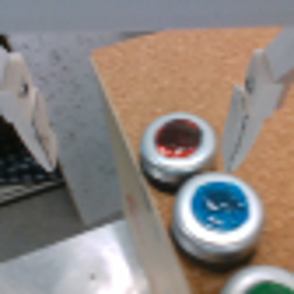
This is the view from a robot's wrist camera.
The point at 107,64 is 0 inches above the tabletop.
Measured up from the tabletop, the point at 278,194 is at 0 inches.
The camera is 11 inches above the tabletop.
